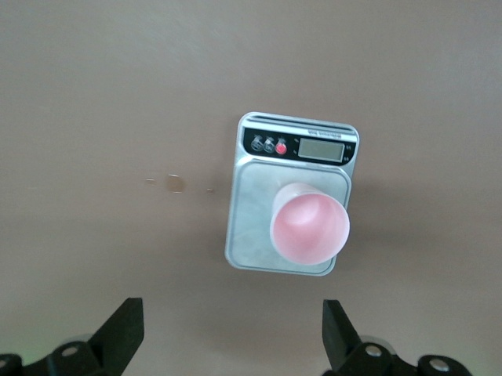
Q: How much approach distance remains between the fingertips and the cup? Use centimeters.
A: 19.9 cm
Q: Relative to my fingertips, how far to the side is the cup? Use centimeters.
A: 7.8 cm right
